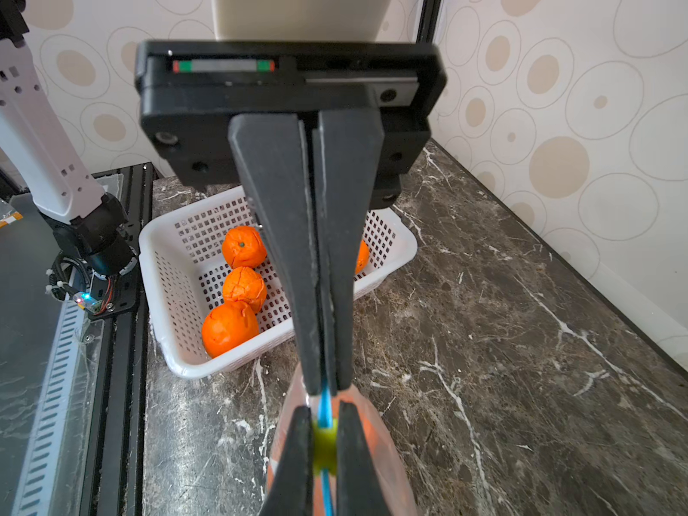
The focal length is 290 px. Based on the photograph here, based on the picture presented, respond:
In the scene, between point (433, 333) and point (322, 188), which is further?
point (433, 333)

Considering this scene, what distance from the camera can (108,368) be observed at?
1.291 ft

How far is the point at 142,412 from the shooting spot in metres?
0.364

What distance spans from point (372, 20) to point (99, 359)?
0.517m

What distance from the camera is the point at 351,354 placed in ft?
0.297

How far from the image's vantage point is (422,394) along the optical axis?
0.397 m

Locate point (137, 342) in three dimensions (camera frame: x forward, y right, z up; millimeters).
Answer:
(415, -312, -120)

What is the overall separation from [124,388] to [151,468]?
0.359 ft

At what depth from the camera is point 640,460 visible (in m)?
0.368

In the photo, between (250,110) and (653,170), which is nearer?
(250,110)

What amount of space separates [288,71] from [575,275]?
24.49 inches

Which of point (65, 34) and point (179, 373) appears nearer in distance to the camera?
point (179, 373)

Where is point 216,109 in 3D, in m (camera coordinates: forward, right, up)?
(0.082, -0.037, 0.040)

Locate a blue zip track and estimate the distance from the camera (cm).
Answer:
(324, 403), 8.8 cm

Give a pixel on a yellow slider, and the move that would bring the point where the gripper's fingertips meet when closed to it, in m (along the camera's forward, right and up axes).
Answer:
[324, 443], offset (-0.012, 0.000, 0.001)

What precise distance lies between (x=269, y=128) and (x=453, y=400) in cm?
41.3

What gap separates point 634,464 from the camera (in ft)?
1.197

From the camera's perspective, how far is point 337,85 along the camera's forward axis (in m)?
0.093

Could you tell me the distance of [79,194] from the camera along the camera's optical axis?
0.359 m
